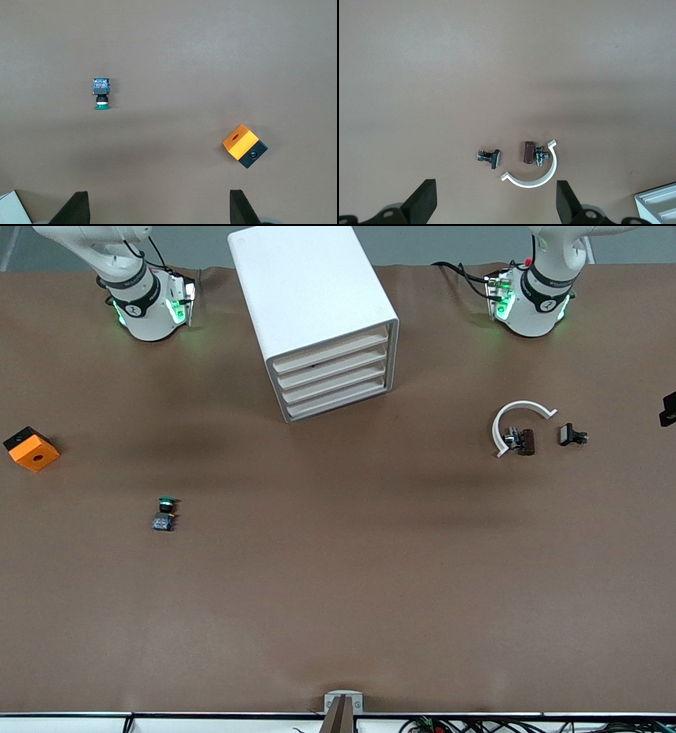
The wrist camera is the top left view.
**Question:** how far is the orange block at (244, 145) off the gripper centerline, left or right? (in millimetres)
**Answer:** Right 175 millimetres

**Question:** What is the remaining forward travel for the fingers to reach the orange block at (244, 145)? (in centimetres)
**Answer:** Approx. 38.8 centimetres

